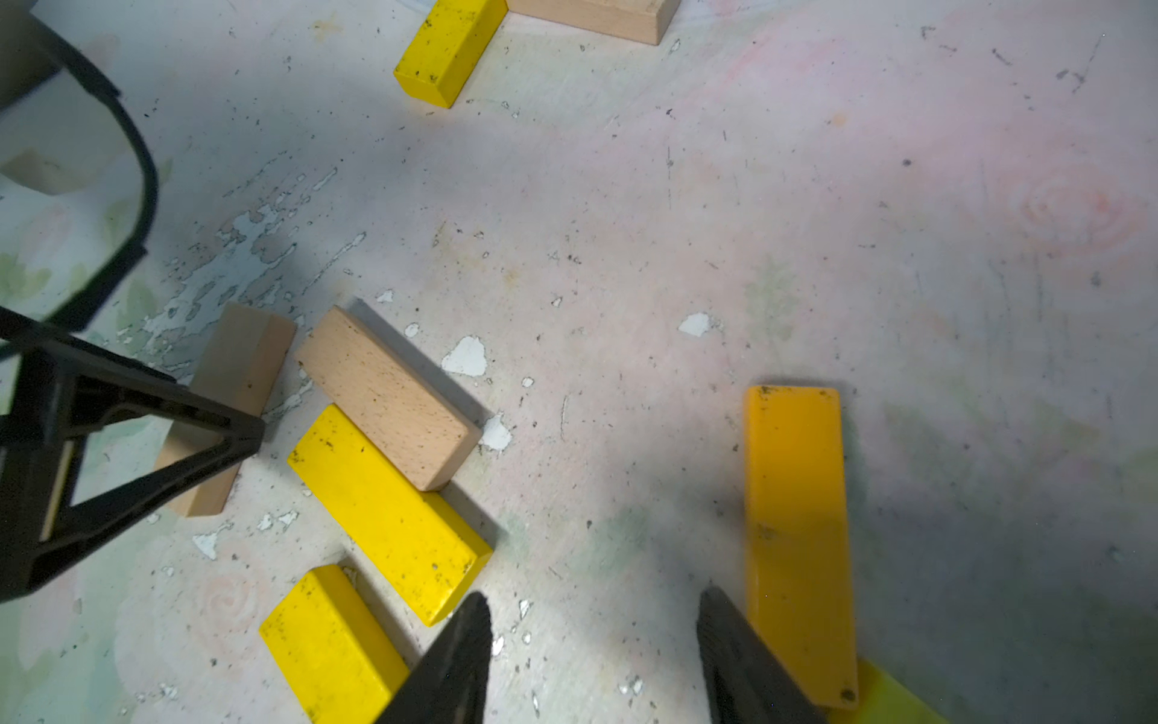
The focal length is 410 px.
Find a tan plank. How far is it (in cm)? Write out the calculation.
Position in the image: (395, 408)
Opposite edges: (359, 428), (411, 369)
Size in pixels = sqrt((411 - 359)^2 + (428 - 369)^2) = 79 px
Physical size ≈ 3.1 cm
Depth = focal length * physical size / size in pixels = 410 * 3.1 / 79 = 16.1 cm
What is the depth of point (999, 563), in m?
0.132
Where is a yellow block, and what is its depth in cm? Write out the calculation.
Position in the image: (412, 534)
Opposite edges: (355, 542), (413, 486)
Size in pixels = sqrt((413 - 355)^2 + (542 - 486)^2) = 81 px
Physical size ≈ 3.0 cm
Depth = focal length * physical size / size in pixels = 410 * 3.0 / 81 = 15.2 cm
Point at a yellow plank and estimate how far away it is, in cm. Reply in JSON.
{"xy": [344, 667], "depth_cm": 14.7}
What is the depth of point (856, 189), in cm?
16.9
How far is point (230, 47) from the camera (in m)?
0.266
